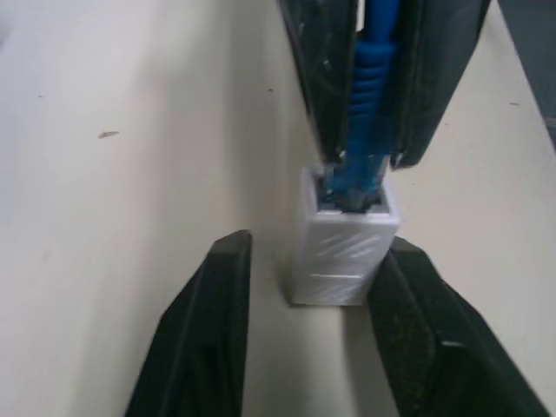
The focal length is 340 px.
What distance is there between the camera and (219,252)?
87mm

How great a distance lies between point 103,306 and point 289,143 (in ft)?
0.272

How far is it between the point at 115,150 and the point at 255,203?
0.190 ft

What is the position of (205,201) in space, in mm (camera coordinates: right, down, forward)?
(-24, -3, 115)

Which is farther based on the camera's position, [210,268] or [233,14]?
[233,14]

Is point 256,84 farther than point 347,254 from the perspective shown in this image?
Yes

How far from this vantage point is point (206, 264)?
0.269ft

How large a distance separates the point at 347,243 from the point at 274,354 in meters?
0.035

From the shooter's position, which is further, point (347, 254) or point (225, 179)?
point (225, 179)

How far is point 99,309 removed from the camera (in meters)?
0.097

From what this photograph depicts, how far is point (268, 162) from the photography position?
0.126 meters

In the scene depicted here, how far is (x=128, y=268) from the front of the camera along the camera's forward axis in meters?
0.102

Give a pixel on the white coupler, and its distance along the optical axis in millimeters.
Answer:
(346, 244), 77 millimeters

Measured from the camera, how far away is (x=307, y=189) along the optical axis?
7.7 centimetres

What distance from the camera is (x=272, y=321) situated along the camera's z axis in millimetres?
91

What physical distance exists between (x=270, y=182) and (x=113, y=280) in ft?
0.192

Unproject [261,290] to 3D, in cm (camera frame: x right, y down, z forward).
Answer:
(-0.5, 2.2, 9.5)

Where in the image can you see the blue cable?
[370, 69]

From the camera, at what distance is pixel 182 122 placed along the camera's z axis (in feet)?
0.444
